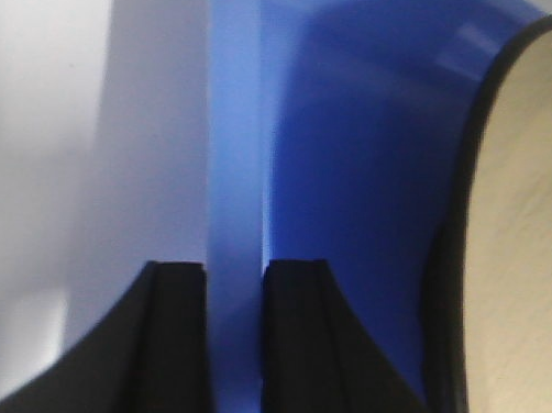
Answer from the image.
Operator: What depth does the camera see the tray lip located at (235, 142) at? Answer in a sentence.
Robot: The range from the camera to the tray lip located at (235, 142) is 4.4 inches.
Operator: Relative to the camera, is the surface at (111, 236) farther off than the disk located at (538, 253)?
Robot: no
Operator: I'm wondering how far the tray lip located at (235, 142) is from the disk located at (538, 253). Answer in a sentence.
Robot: The actual distance between the disk located at (538, 253) and the tray lip located at (235, 142) is close to 5.5 inches.
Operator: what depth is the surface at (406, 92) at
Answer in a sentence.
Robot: The distance from the camera to the surface at (406, 92) is 9.0 inches.
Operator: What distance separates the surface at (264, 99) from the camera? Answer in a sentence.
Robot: The surface at (264, 99) lies at roughly 7.6 inches from the camera.
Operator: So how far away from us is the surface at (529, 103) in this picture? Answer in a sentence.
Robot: The estimated depth of the surface at (529, 103) from the camera is 7.2 inches.
